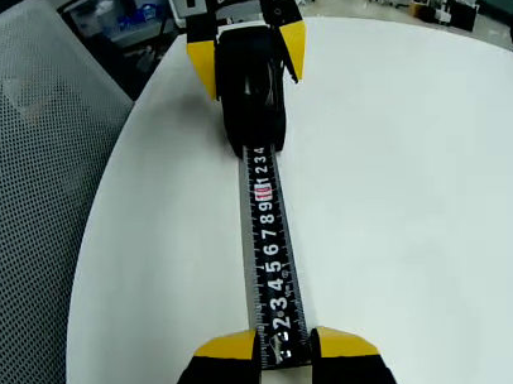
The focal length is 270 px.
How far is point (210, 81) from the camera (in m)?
0.178
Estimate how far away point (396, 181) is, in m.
0.186
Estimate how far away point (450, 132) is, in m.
0.224
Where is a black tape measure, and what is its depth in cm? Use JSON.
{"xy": [282, 329], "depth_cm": 11.5}
